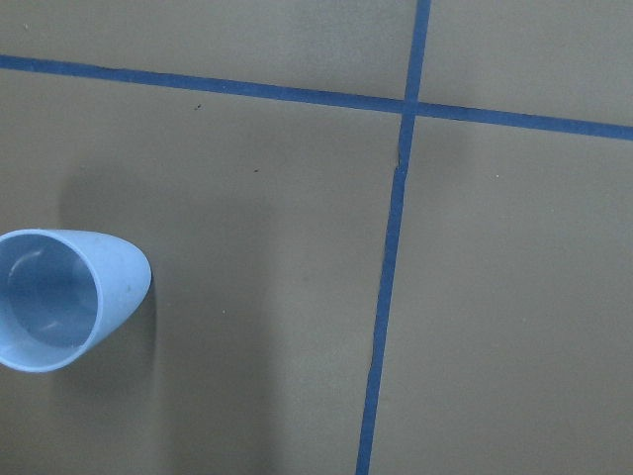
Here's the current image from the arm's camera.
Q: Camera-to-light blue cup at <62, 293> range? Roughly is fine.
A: 33 centimeters
